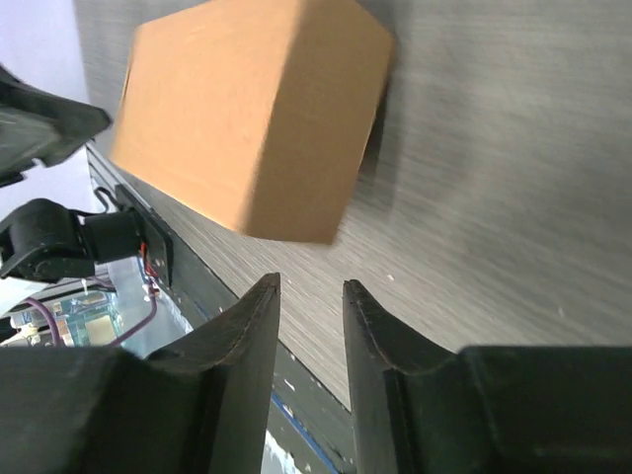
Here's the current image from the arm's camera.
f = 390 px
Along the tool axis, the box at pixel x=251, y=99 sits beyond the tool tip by 2 inches.
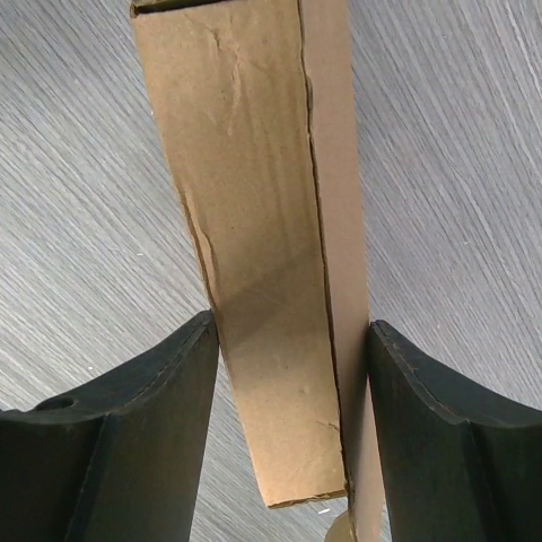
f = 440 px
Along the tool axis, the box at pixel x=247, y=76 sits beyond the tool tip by 1 inch.
